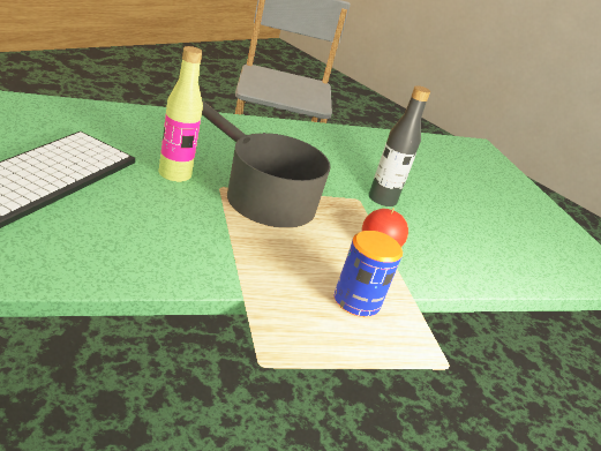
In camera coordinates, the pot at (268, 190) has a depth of 1.040m.
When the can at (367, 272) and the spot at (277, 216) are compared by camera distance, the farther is the spot at (277, 216).
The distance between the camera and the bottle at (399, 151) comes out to 1.174m.
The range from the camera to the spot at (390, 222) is 1.047m.
